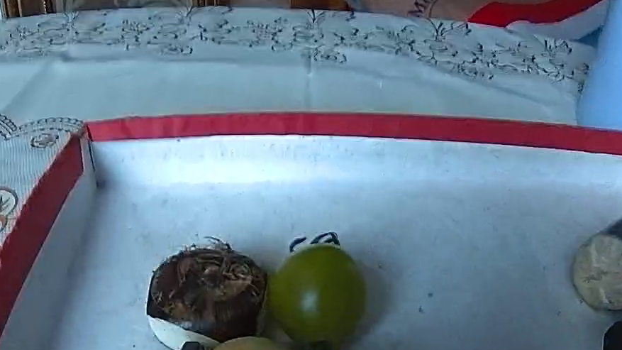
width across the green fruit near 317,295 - 3.2 centimeters
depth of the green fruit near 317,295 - 16.5 centimeters
